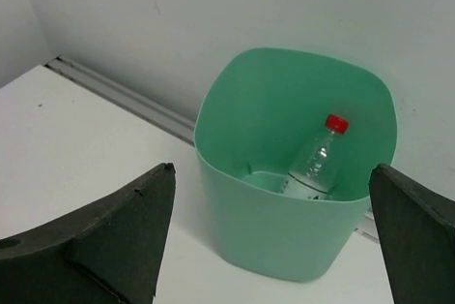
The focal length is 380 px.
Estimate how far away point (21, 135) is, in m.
0.68
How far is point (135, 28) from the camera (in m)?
0.70
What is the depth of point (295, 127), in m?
0.57
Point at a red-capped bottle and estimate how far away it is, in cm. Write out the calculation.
Position in the image: (309, 180)
Edges: (300, 150), (337, 167)
Apparent span = sqrt((337 - 300)**2 + (167 - 150)**2) = 41 px
True span ~ 5.7 cm
Depth = focal length * true span / apparent span = 380 * 5.7 / 41 = 52.8 cm
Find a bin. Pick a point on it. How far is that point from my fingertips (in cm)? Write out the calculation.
Where the fingertips would meet: pixel (272, 172), depth ~ 14.9 cm
Bin: pixel (273, 97), depth ~ 54.1 cm
Ahead = object depth - fingertip depth = 54.1 - 14.9 = 39.2 cm
Right of the fingertips ~ -0.5 cm
Down from the fingertips ~ -4.9 cm
Distance = sqrt(ahead**2 + right**2 + down**2) = sqrt(39.2**2 + (-0.5)**2 + (-4.9)**2) = 39.5 cm
